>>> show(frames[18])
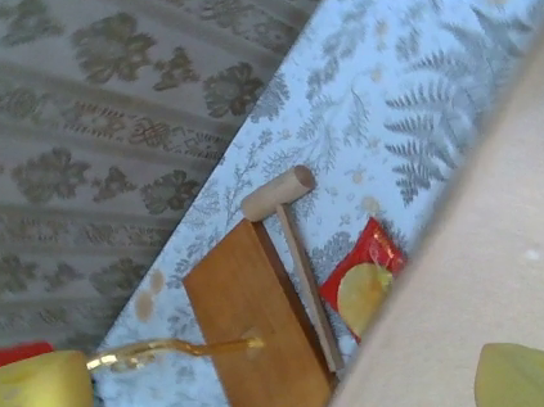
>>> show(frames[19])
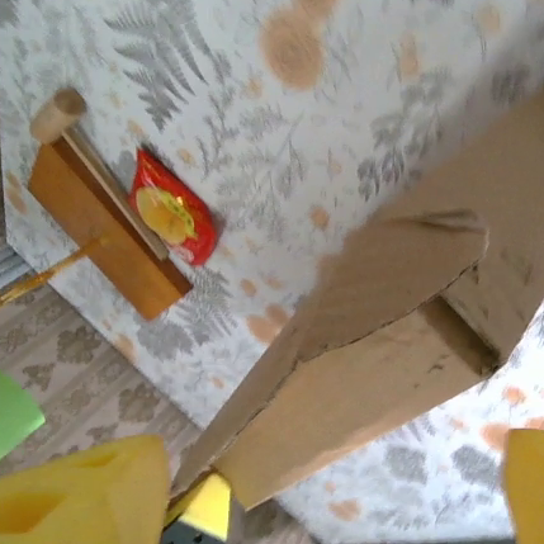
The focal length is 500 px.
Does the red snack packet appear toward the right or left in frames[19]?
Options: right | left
left
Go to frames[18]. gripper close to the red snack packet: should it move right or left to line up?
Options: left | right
right
